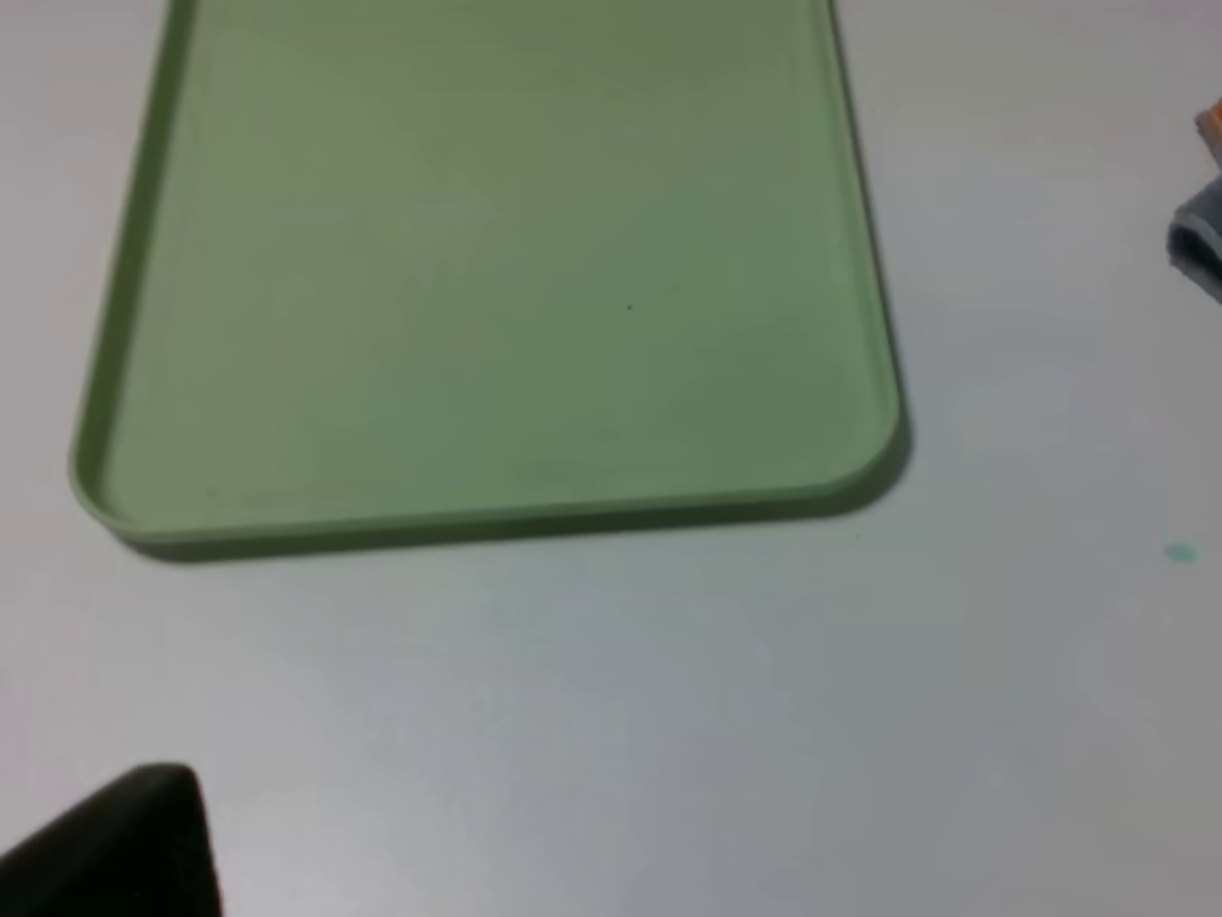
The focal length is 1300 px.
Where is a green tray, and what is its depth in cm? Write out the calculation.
Position in the image: (498, 259)
Edge pixels: (110, 279), (881, 279)
Size in pixels = 881 - 110 = 771 px
True size: about 27.5 cm
Distance = focal length * true size / size in pixels = 1300 * 27.5 / 771 = 46.4 cm
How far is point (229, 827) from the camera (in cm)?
37.4
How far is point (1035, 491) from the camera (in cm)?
42.2
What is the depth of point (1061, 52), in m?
0.529
